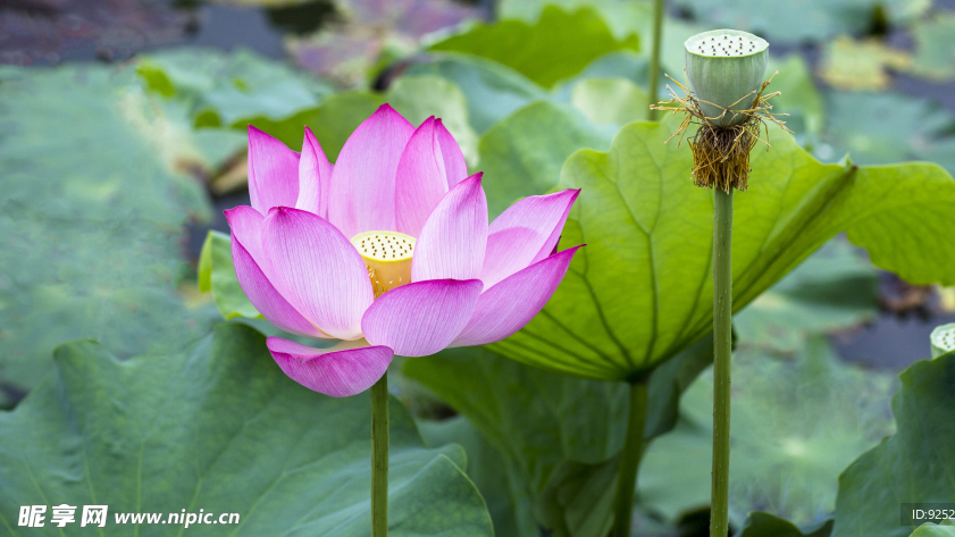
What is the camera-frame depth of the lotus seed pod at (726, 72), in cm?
340.1
